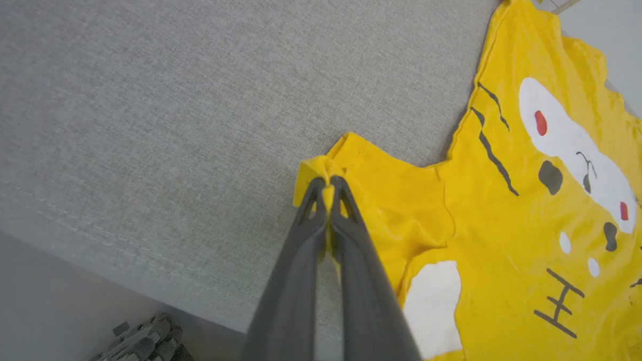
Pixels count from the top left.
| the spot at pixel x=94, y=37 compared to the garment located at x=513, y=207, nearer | The spot at pixel x=94, y=37 |
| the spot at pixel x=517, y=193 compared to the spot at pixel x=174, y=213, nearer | The spot at pixel x=174, y=213 |
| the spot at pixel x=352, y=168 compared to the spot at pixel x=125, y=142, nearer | The spot at pixel x=125, y=142 |
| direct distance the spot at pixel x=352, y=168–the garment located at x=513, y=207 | 14.5 cm |
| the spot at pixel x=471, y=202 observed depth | 19.1 cm |
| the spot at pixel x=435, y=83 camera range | 20.0 cm |
